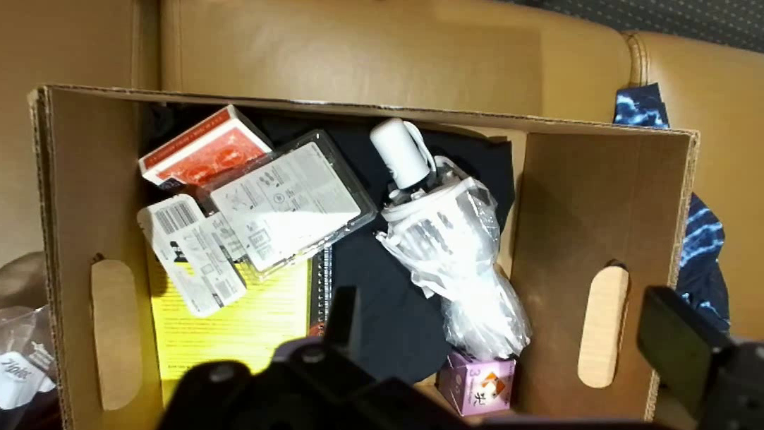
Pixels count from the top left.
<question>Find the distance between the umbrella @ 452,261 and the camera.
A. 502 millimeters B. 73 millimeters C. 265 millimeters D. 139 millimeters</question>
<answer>A</answer>
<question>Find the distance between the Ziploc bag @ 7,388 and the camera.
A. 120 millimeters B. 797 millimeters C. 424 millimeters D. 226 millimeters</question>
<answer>C</answer>
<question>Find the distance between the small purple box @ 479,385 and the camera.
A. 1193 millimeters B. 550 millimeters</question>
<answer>B</answer>
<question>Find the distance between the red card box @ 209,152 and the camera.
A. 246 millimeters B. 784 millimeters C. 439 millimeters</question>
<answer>C</answer>
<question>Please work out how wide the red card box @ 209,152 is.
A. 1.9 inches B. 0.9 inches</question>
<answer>A</answer>
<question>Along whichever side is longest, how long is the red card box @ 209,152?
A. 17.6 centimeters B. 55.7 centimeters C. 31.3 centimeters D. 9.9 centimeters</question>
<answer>D</answer>
